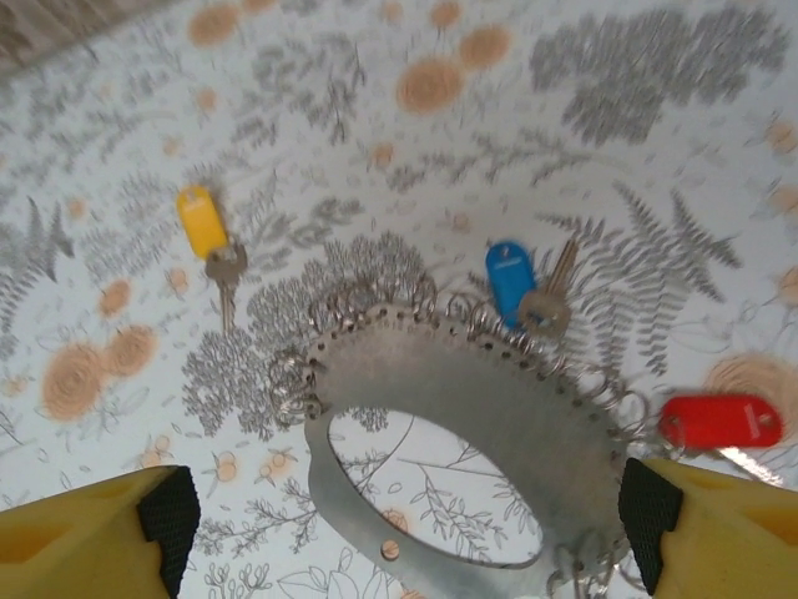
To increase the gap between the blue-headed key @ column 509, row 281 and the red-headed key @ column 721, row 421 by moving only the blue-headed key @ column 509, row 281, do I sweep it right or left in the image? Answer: left
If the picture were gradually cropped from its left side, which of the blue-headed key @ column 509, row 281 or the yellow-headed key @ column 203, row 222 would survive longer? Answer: the blue-headed key
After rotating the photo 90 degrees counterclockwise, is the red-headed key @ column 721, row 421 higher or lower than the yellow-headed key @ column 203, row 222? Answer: higher
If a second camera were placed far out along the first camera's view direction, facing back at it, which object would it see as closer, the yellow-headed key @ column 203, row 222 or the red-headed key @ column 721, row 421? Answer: the yellow-headed key
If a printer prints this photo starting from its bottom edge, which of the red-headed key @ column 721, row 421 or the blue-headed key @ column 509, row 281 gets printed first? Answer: the red-headed key
